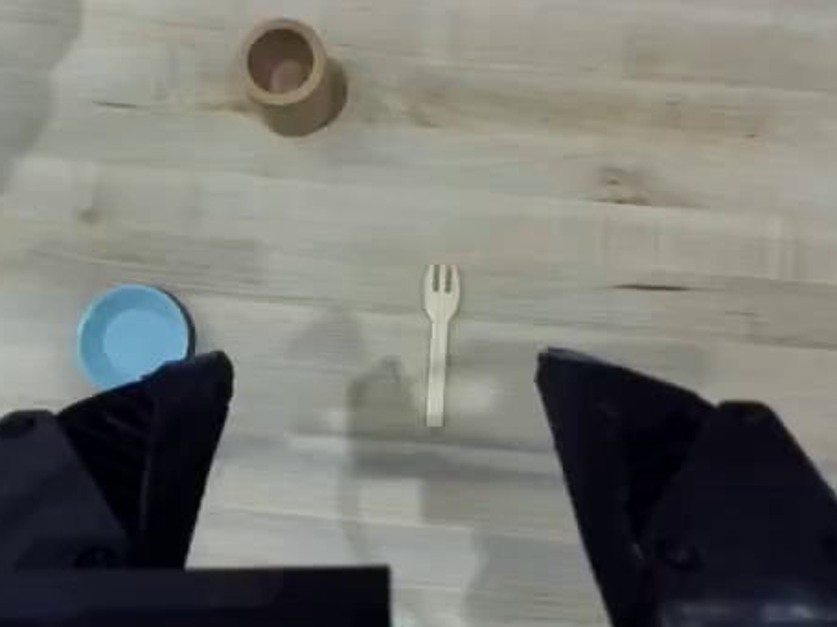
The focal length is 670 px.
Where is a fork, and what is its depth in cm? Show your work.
Pixel: (442, 282)
Opposite edges: (441, 265), (441, 423)
Apparent size = 423 - 265 = 158 px
Physical size ~ 11.1 cm
Distance from the camera = focal length * physical size / apparent size = 670 * 11.1 / 158 = 47.1 cm
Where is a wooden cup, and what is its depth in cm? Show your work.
Pixel: (291, 79)
Opposite edges: (253, 102), (325, 51)
Apparent size = sqrt((325 - 253)**2 + (102 - 51)**2) = 88 px
Physical size ~ 5.7 cm
Distance from the camera = focal length * physical size / apparent size = 670 * 5.7 / 88 = 43.4 cm
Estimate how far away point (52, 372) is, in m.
0.480
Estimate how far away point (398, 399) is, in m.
0.471
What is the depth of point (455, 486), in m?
0.465
